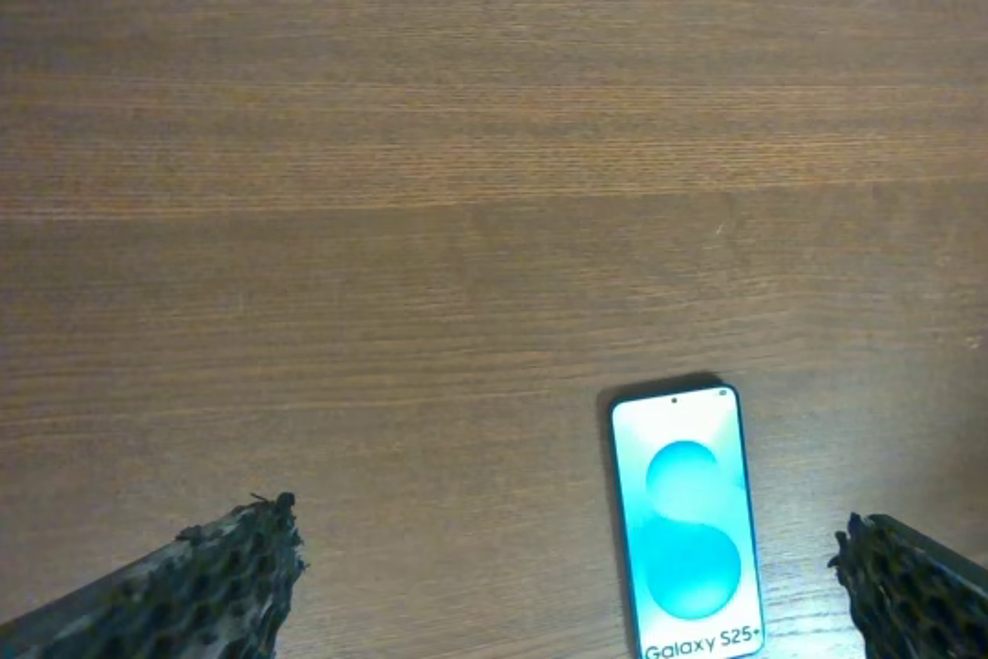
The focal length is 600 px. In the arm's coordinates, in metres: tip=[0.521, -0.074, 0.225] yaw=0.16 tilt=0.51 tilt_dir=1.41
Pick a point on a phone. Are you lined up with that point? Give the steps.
Phone: at (679, 456)
Going straight down, the gripper lands at: (505, 403)
Gap right in the picture ≈ 0.096 m
Gap up in the picture ≈ -0.030 m
Picture right, in the arm's axes = (cos(yaw), sin(yaw)) = (cos(0.16), sin(0.16)) = (0.987, 0.159)
Picture up, in the arm's axes = (-sin(yaw), cos(yaw)) = (-0.159, 0.987)
Move = gap right × picture right + gap up × picture up = 0.096 × (0.987, 0.159) + (-0.030) × (-0.159, 0.987) = (0.100, -0.014) m
Target = tip + move = (0.521, -0.074) + (0.100, -0.014) = (0.621, -0.088) m
Distance to move = √(0.100² + (-0.014)²) = 0.101 m
Lined up (within 0.02 m)? 0.101 ≥ 0.02, so no
